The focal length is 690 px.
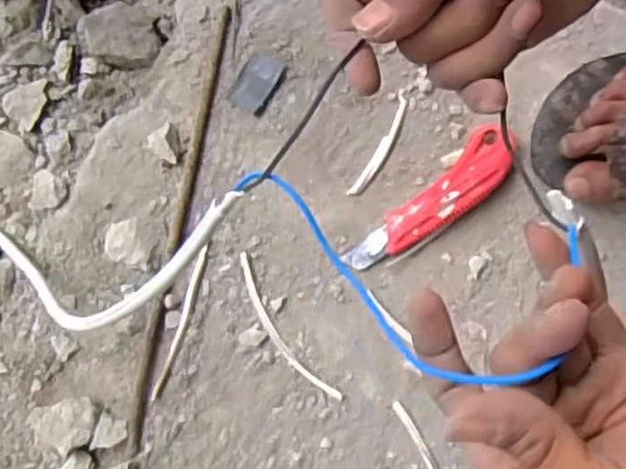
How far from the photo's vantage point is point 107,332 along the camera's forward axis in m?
0.549

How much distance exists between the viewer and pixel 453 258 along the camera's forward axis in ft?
1.783

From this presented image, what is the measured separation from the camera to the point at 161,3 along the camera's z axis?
627 mm

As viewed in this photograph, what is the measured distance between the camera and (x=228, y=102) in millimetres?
570

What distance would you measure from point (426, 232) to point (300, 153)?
123mm

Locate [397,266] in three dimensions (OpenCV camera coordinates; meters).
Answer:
(0.068, 0.025, 0.545)

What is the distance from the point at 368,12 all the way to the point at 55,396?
40.1 centimetres

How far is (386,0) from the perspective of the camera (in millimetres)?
278

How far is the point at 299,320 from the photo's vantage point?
1.777 ft

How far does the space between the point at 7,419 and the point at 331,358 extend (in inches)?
9.61

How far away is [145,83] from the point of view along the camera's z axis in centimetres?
60.1

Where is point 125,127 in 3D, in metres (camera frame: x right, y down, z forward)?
(-0.154, -0.090, 0.578)

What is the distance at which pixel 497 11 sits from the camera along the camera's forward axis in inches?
10.64

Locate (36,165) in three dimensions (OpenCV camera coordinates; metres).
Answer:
(-0.228, -0.059, 0.586)

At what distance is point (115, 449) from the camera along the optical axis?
531mm

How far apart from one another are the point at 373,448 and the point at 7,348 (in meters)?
0.288
